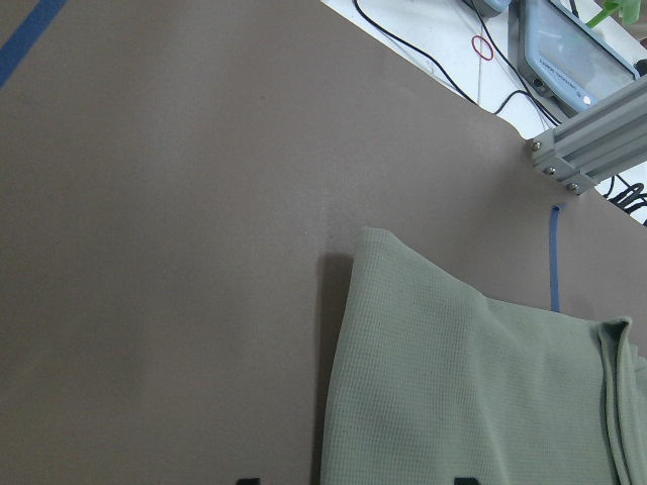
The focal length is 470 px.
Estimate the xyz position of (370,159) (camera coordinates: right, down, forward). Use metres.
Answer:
(0.033, -0.060, 0.329)

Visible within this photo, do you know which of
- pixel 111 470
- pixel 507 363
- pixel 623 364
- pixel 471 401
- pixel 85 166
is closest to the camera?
pixel 111 470

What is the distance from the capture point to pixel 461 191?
0.368 m

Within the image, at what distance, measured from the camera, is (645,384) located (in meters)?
0.406

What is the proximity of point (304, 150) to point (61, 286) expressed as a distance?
0.161 metres

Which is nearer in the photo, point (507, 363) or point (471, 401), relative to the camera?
point (471, 401)

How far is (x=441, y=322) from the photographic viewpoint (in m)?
0.305

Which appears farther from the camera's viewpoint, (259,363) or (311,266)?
(311,266)

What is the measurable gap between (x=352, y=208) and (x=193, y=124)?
11.0 centimetres

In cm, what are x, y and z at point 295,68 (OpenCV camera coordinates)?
(-1.9, -12.1, 32.0)

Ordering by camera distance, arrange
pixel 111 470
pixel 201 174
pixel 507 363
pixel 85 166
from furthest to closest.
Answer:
pixel 507 363 → pixel 201 174 → pixel 85 166 → pixel 111 470

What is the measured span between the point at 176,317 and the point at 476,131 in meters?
0.302

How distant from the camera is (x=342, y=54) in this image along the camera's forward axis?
350 millimetres

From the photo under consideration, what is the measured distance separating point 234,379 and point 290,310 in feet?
0.158

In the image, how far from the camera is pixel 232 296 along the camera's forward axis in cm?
24.2

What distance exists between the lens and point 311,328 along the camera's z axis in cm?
26.0

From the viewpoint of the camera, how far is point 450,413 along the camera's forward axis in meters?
0.285

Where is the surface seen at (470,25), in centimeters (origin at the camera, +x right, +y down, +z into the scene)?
(21.3, -31.9, 68.2)

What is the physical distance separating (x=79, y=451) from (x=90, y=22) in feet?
0.705

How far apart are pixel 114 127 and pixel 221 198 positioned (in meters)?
0.064

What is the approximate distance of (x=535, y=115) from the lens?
686 millimetres

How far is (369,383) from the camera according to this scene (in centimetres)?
26.1

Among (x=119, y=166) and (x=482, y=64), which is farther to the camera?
(x=482, y=64)
